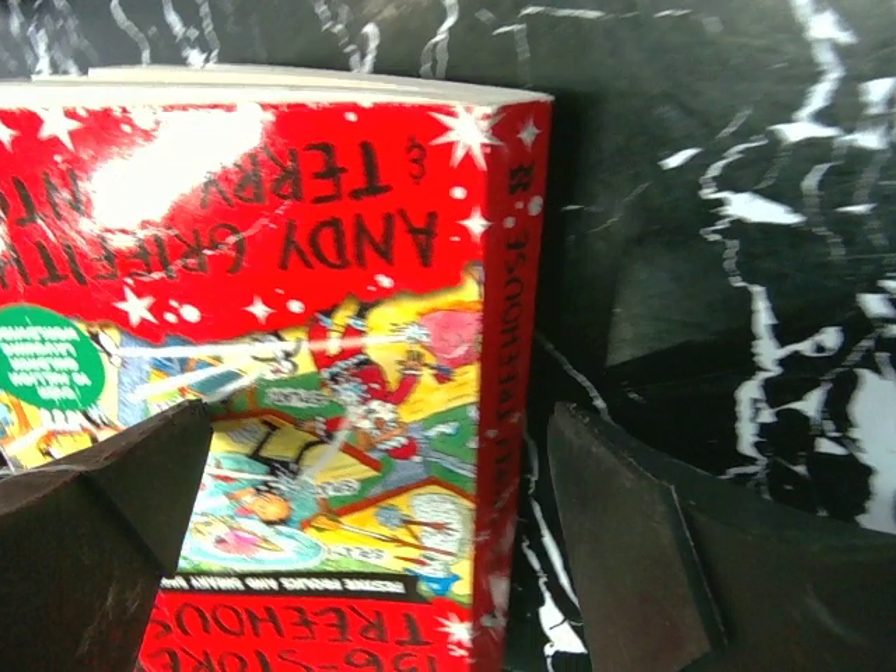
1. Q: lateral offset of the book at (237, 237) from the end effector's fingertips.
left: 3 centimetres
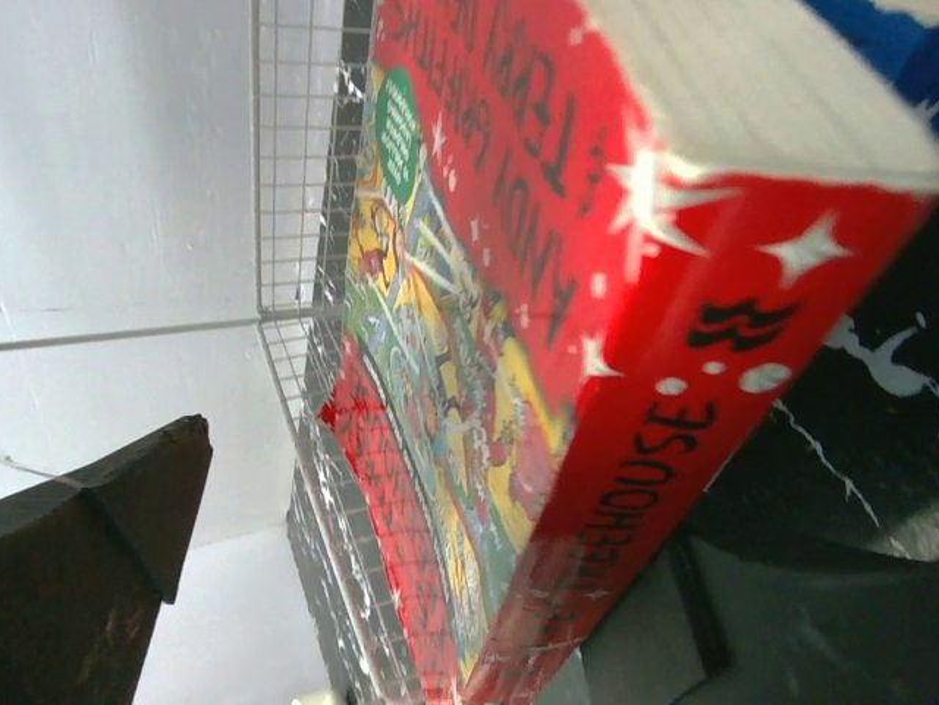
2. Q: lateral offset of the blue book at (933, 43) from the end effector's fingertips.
right: 8 centimetres
